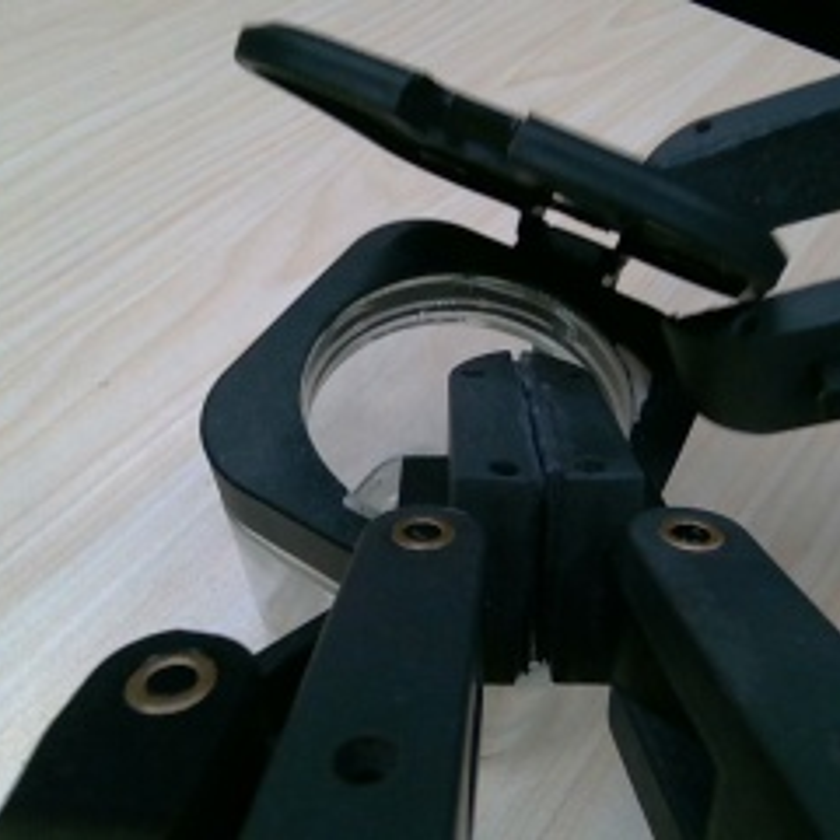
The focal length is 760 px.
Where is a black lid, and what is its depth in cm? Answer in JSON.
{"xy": [694, 236], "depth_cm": 10.6}
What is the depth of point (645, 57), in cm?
36.6
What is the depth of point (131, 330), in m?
0.239
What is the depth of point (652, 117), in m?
0.336
